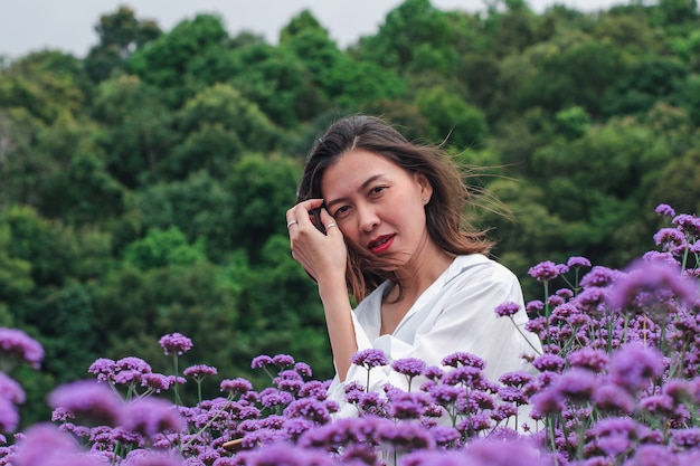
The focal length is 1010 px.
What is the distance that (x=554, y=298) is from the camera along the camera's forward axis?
3.06 metres

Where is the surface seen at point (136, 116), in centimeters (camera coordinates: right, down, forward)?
(-1231, -672, 5812)

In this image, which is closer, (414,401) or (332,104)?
(414,401)

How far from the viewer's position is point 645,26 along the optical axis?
7381cm

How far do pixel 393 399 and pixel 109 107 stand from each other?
6339 cm

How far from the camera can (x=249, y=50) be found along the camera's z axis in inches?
2785

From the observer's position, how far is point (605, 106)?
61094 mm

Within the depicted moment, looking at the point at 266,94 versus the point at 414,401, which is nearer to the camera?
the point at 414,401

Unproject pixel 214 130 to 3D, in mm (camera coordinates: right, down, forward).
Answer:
(-7583, -5742, 56125)

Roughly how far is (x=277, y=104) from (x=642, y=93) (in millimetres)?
22811

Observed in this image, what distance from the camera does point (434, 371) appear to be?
2209 millimetres

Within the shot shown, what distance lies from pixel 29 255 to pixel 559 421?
142 ft

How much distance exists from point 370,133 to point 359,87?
219 ft

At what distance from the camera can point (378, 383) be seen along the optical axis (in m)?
2.71

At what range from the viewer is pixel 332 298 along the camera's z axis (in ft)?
10.8

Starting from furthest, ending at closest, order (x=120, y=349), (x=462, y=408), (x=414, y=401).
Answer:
1. (x=120, y=349)
2. (x=462, y=408)
3. (x=414, y=401)

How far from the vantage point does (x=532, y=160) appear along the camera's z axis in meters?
51.5

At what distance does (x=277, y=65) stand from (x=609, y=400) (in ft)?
218

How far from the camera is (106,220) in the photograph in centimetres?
5041

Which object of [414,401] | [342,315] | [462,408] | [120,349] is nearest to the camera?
[414,401]

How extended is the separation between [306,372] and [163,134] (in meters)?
56.1

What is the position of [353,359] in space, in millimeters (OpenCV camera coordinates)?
(9, 305, 2426)

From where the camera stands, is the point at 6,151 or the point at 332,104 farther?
the point at 332,104
